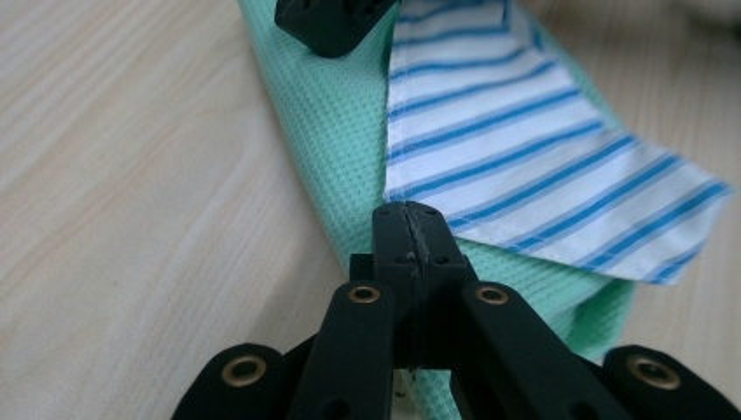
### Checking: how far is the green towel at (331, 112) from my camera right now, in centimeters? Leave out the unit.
13.1

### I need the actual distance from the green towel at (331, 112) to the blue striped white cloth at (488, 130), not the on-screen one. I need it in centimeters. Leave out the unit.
6.2

